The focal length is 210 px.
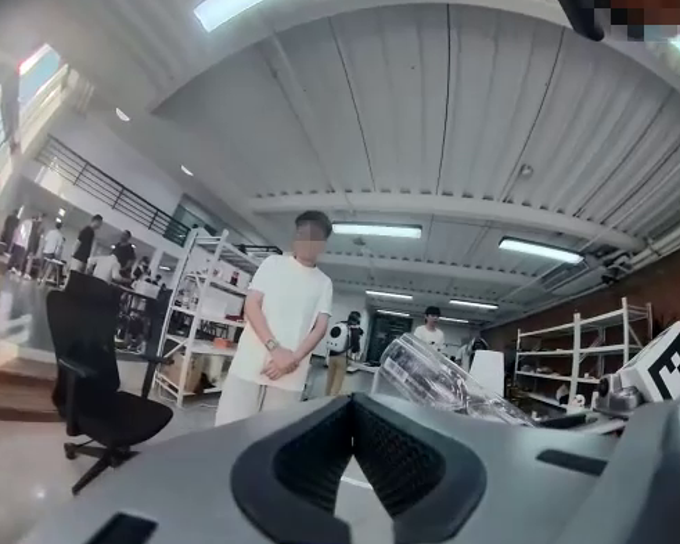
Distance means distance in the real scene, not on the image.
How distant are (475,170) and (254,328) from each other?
7.676ft

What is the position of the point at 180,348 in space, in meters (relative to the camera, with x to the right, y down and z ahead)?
(-1.779, 0.804, 1.916)

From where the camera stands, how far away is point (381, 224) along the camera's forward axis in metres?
2.56

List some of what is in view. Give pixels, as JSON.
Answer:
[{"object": "bottle", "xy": [443, 382]}]

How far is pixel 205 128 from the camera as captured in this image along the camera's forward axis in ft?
6.19

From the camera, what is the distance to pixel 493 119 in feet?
4.12

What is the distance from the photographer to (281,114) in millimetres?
1708

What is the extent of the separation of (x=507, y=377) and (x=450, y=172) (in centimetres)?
481.3

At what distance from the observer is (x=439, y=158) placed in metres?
1.81

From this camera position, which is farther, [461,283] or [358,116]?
[461,283]

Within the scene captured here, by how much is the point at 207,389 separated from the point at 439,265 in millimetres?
4275

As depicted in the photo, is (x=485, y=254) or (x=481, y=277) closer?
(x=485, y=254)

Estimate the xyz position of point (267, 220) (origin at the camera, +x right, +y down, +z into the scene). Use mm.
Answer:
(-1274, -922, 3610)

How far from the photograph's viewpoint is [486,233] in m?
2.63

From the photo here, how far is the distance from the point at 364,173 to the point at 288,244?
249.6cm

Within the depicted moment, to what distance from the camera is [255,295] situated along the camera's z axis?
95.1 centimetres

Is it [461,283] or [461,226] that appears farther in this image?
[461,283]

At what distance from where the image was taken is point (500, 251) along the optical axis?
114.51 inches
